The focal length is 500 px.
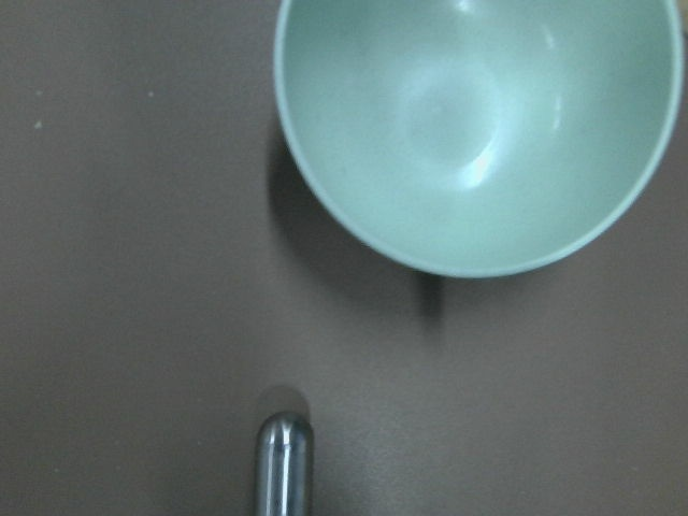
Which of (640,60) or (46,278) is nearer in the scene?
(640,60)

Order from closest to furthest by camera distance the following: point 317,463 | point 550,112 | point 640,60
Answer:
point 640,60, point 550,112, point 317,463

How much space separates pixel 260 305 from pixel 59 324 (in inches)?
3.33

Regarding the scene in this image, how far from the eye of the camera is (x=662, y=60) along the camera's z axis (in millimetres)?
166

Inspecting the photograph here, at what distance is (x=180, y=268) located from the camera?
212 mm

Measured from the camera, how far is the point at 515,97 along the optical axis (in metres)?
0.21

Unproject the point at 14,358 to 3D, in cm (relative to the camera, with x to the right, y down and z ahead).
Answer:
(-14.0, 4.3, 21.0)

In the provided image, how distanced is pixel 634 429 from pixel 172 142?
24.7 centimetres

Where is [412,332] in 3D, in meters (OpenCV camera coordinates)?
(0.030, 0.034, 0.221)

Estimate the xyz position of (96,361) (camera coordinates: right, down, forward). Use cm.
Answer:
(-10.6, 4.5, 21.2)

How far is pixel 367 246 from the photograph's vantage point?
217mm

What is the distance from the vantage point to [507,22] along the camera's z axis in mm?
200

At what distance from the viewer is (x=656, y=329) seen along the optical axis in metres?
0.23

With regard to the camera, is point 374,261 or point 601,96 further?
point 374,261

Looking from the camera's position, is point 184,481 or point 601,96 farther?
point 184,481

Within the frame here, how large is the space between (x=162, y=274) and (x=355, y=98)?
0.357 feet

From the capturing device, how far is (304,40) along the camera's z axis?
0.545 feet

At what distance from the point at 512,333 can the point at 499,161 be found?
78 mm

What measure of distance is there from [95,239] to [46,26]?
8.8 cm

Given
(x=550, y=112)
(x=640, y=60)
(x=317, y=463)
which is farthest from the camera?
(x=317, y=463)

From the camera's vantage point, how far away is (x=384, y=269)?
21.9 cm

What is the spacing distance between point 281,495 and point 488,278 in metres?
0.13

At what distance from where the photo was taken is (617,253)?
0.23 meters
